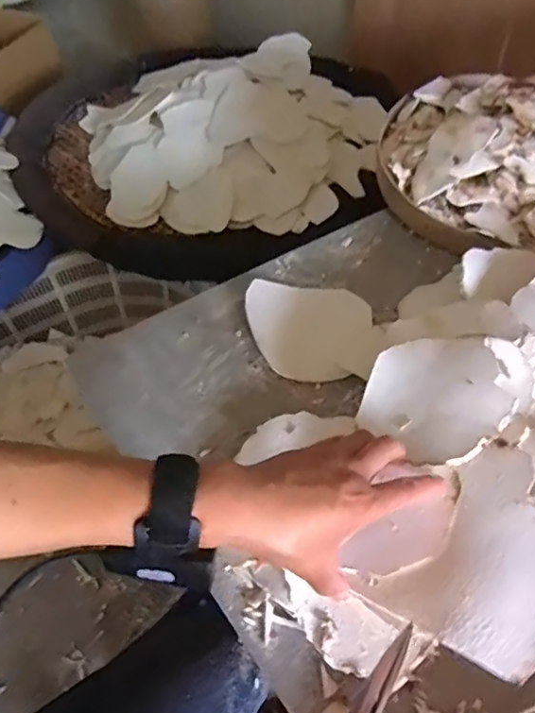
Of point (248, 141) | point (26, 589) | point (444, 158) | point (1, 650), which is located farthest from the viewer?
point (248, 141)

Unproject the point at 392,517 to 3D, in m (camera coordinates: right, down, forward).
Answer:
(0.093, 0.119, 0.399)

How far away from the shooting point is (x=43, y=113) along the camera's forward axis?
1.396m

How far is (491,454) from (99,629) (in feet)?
2.650

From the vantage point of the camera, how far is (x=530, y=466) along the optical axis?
398 mm

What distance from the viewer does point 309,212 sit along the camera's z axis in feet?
3.634

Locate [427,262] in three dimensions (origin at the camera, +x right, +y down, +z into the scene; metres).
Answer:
(0.193, -0.112, 0.670)

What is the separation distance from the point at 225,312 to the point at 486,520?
0.346 m

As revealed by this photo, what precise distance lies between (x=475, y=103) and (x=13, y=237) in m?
0.833

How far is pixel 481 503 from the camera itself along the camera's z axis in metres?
0.388

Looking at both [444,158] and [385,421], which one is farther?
[444,158]

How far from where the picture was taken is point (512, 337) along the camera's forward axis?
472 mm

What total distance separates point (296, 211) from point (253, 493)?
860mm

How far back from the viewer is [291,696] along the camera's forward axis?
38.0cm

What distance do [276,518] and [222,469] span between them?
0.044m

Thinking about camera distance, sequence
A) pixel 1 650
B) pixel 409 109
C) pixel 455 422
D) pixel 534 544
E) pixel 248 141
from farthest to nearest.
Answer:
pixel 248 141
pixel 1 650
pixel 409 109
pixel 455 422
pixel 534 544

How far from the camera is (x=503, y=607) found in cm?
34.3

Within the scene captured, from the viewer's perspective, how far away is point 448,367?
17.88 inches

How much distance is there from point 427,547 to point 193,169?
3.094ft

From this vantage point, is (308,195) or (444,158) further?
(308,195)

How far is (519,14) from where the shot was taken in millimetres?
1304

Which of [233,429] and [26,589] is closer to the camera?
[233,429]

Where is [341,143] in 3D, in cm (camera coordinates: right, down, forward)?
(15.5, -43.9, 118.2)
